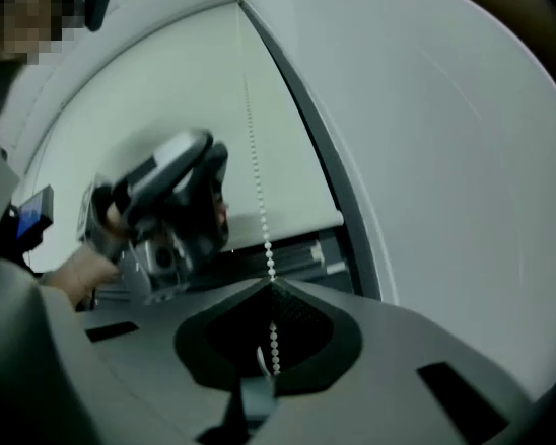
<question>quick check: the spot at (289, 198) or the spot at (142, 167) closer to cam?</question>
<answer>The spot at (142, 167).</answer>
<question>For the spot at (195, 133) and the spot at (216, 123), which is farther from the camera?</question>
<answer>The spot at (216, 123).</answer>
